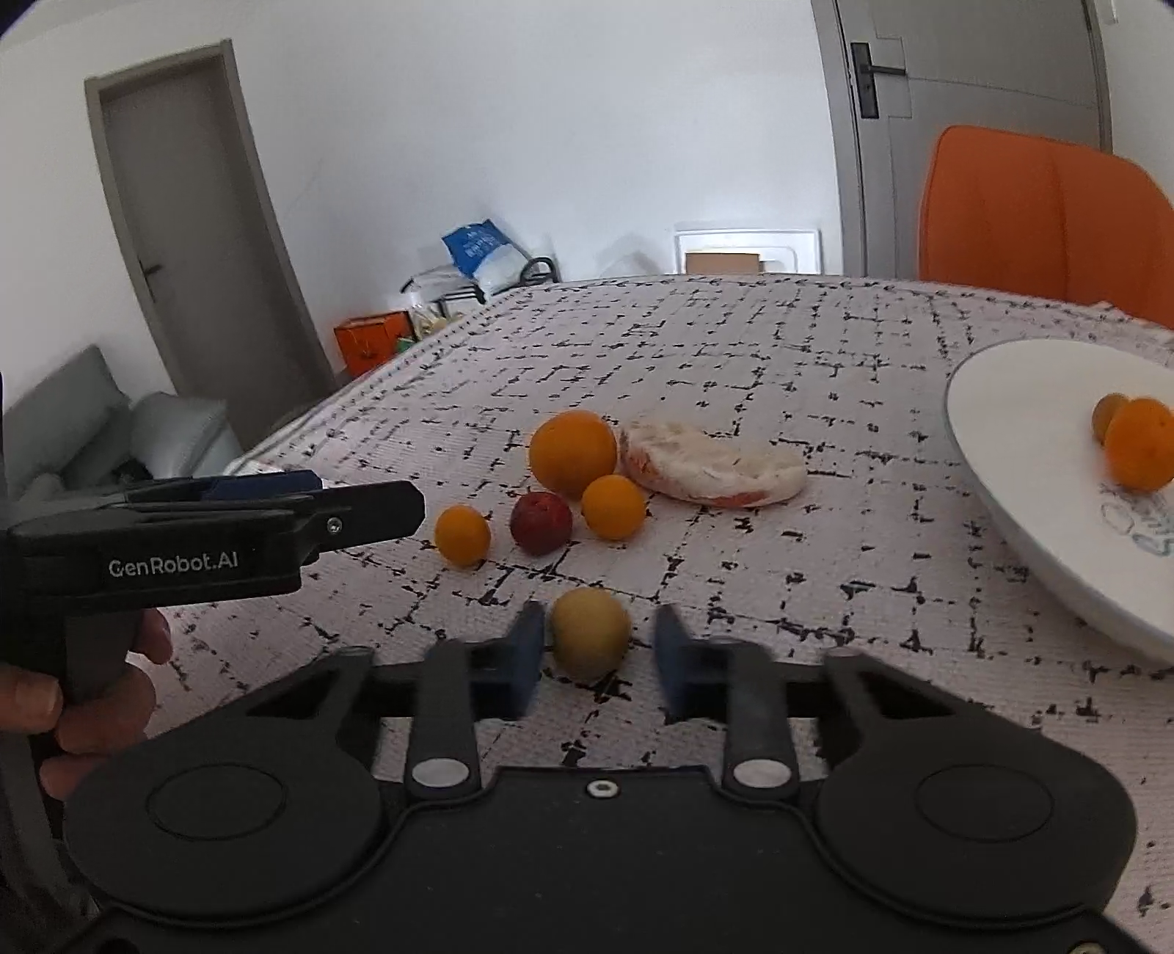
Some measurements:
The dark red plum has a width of 2.5 centimetres.
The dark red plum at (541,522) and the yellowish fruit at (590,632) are 7.0 centimetres apart.
